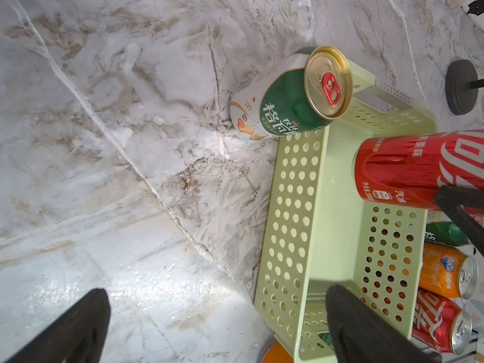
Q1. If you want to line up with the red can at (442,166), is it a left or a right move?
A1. That's right.

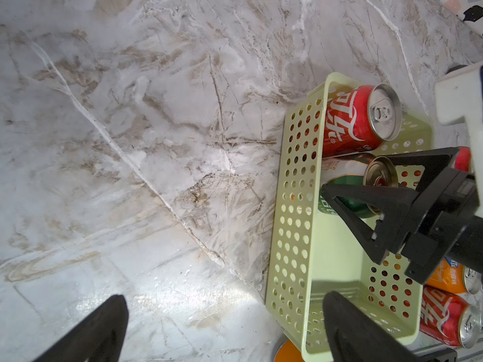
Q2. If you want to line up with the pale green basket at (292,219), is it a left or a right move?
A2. That's right.

